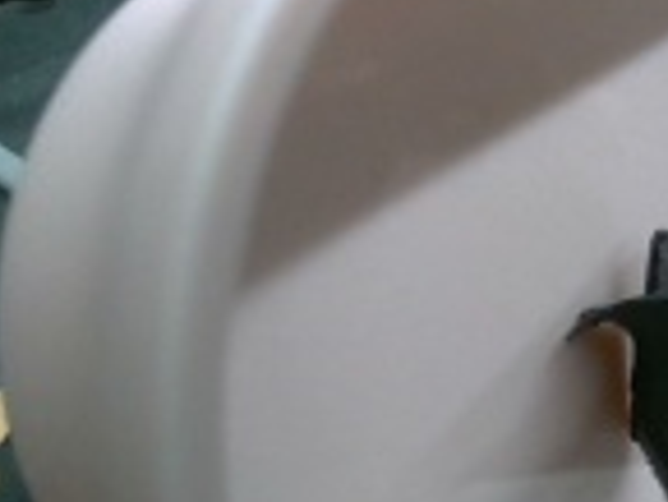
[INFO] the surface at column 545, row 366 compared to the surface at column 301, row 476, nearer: the surface at column 301, row 476
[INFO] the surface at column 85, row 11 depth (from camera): 2330 millimeters
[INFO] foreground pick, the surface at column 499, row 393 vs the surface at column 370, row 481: the surface at column 370, row 481
